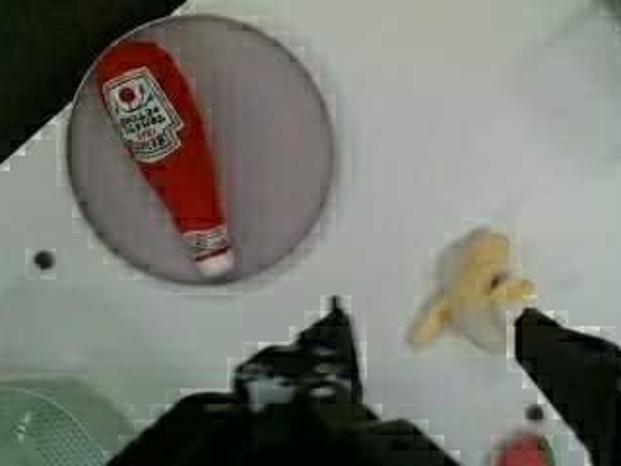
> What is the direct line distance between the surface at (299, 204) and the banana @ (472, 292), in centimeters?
Approx. 18.2 centimetres.
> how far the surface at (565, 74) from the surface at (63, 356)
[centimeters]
Approx. 54.3 centimetres.
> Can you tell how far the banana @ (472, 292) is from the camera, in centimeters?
Approx. 56.1 centimetres.
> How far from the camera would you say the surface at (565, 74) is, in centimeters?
Approx. 57.3 centimetres.
